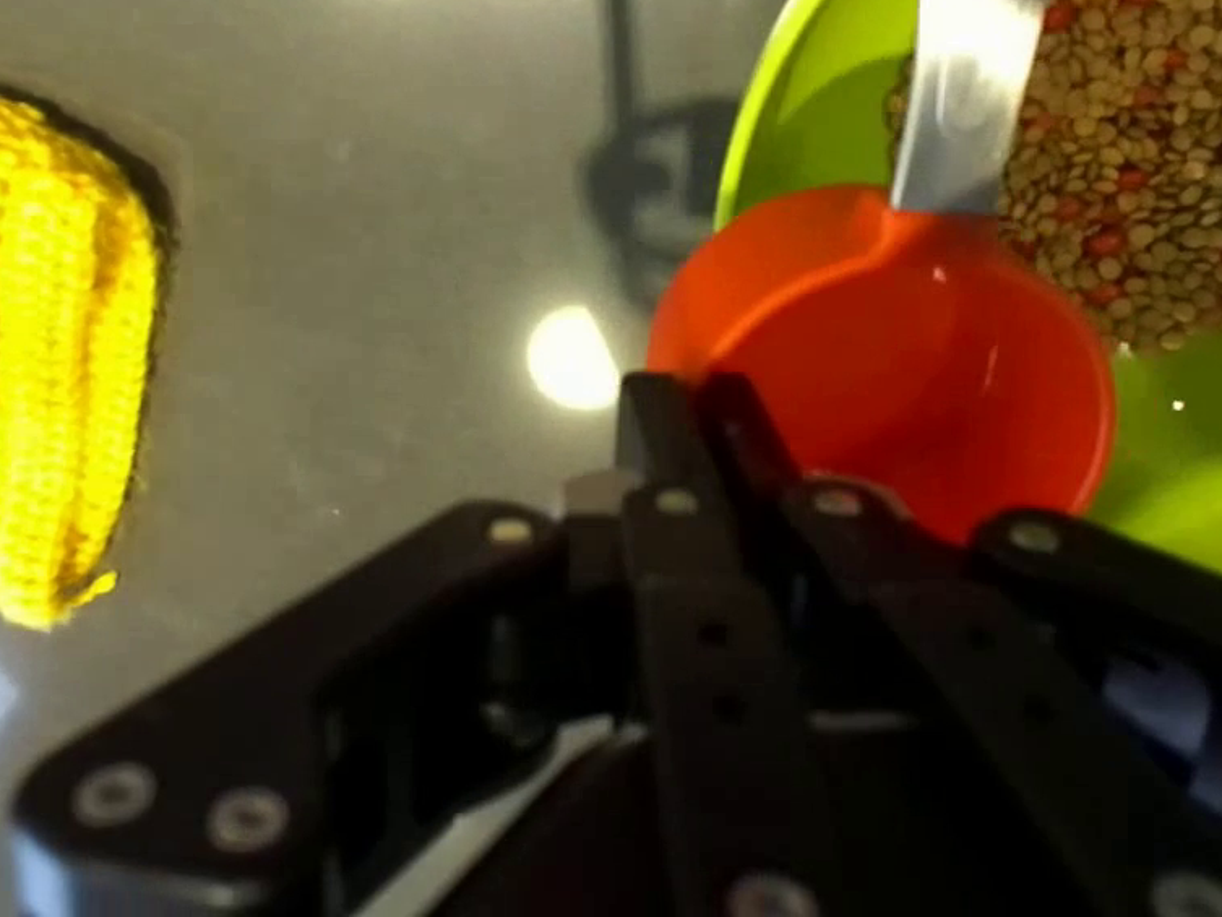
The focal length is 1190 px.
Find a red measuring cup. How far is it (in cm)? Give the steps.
Pixel: (922, 359)
Edges: (700, 247), (1109, 449)
Size in the image = sqrt((1109 - 700)**2 + (449 - 247)**2) = 456 px
True size ~ 6.3 cm
Depth = focal length * true size / size in the image = 1190 * 6.3 / 456 = 16.4 cm
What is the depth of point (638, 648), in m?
0.10
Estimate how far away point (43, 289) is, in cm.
34.4
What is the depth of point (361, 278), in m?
0.35
